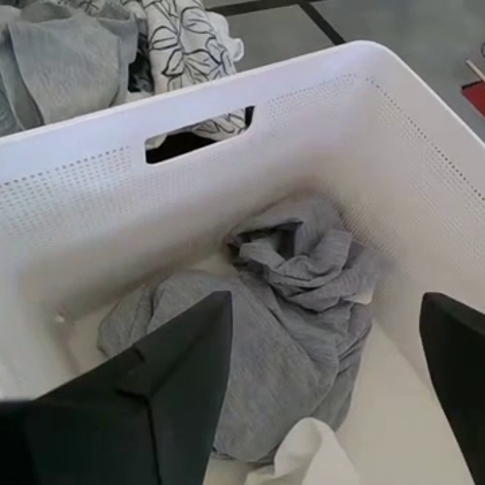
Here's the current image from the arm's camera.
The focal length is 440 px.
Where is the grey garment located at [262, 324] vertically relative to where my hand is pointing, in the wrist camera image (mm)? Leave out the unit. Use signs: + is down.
130
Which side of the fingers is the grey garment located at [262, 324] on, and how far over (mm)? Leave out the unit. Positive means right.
-32
